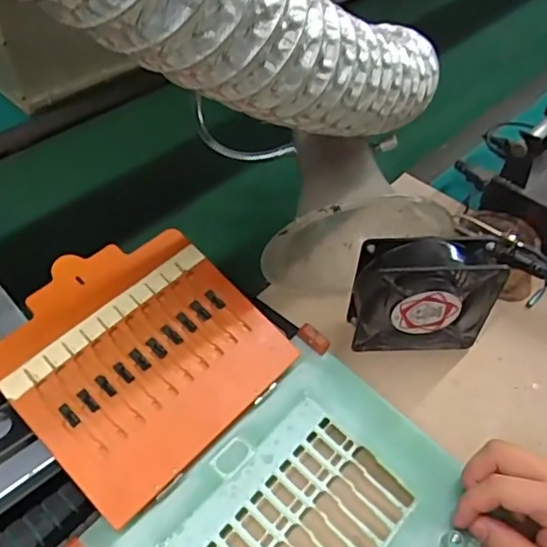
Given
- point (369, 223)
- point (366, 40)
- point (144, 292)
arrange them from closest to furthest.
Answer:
point (366, 40), point (144, 292), point (369, 223)

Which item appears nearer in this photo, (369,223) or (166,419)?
(166,419)

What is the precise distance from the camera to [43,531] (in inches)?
16.95

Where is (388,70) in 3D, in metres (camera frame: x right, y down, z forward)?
(0.080, -0.141, 0.390)

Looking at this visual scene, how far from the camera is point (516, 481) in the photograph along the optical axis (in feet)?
1.369

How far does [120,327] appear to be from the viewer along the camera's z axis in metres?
0.453

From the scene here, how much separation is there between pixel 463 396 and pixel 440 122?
66.6 centimetres

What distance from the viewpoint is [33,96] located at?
0.796m

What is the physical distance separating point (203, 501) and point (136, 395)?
0.095 m

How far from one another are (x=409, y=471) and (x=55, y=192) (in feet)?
1.959

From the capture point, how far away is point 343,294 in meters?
0.597

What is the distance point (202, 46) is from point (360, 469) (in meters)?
0.348

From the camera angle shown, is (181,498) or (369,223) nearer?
(181,498)

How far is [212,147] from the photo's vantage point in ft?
2.009

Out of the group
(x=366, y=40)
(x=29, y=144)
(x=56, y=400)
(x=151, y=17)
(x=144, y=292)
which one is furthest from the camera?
(x=29, y=144)

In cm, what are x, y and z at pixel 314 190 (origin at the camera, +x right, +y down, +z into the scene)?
(4.1, -8.4, 56.8)

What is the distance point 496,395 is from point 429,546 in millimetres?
160

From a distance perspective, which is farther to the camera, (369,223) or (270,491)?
(369,223)

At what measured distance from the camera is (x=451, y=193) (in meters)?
0.703

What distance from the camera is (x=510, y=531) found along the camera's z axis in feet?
1.384

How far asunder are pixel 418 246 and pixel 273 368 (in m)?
0.165

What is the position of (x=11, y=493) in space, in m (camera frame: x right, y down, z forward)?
(-0.191, 0.160, 0.403)

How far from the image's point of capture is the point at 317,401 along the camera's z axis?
0.481 metres
